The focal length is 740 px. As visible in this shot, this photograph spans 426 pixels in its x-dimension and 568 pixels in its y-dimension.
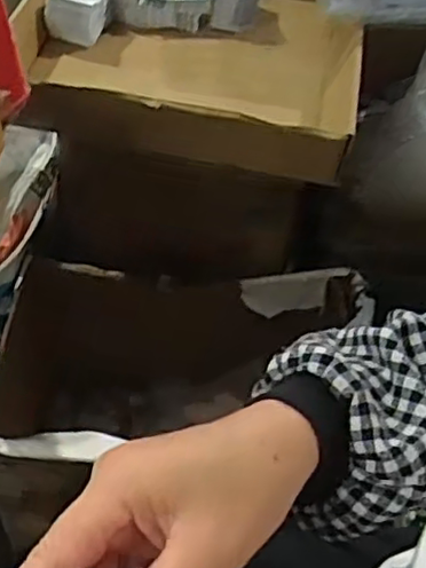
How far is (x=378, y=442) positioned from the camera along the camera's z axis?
304mm

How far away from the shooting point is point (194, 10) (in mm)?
892

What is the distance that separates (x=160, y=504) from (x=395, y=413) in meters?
0.118

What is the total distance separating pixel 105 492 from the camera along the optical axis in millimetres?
263

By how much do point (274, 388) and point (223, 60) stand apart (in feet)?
2.008

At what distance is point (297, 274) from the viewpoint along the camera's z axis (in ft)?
3.100

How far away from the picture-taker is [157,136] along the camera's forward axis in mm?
724

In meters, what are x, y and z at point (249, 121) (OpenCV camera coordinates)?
(0.031, -0.150, 0.701)

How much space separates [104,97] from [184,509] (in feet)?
1.679

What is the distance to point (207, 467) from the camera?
274mm

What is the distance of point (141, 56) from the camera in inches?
33.90

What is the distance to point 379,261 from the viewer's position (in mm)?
997

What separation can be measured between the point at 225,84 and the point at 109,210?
239mm

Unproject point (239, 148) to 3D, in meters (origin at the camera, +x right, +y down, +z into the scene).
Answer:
(0.023, -0.129, 0.722)

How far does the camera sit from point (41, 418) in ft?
3.495

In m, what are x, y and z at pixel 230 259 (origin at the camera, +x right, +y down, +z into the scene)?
(0.021, -0.033, 1.034)
